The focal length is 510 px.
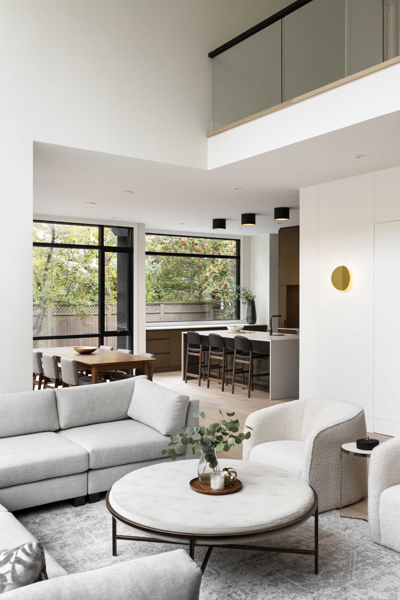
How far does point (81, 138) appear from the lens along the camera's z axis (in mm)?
4547

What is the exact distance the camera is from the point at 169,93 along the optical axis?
507cm

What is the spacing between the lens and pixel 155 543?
283 cm

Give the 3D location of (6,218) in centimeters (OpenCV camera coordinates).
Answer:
(-161, -68, 425)

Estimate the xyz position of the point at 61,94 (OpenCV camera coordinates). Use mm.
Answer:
(-1210, -1786, 4457)

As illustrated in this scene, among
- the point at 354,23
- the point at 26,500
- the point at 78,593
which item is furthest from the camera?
the point at 354,23

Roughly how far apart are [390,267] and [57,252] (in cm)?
550

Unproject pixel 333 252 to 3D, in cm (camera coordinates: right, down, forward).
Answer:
(151, -54, 581)

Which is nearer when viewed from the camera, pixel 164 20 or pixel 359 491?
pixel 359 491

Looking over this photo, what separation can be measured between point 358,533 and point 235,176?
380 centimetres

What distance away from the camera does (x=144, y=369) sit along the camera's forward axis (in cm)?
615

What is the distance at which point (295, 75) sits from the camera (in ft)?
16.0

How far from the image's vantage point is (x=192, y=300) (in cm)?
1056

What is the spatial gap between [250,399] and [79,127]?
4.31 metres

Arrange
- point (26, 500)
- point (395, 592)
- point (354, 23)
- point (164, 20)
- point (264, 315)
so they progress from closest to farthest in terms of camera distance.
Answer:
point (395, 592)
point (26, 500)
point (354, 23)
point (164, 20)
point (264, 315)

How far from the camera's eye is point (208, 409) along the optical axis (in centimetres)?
649

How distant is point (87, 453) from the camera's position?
11.0 feet

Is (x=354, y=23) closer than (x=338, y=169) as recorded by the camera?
Yes

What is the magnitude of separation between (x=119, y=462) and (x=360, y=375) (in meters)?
3.06

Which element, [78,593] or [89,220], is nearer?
[78,593]

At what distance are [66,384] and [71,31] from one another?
4.26 metres

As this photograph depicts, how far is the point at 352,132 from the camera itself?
407cm

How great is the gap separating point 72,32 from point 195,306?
6.64 meters
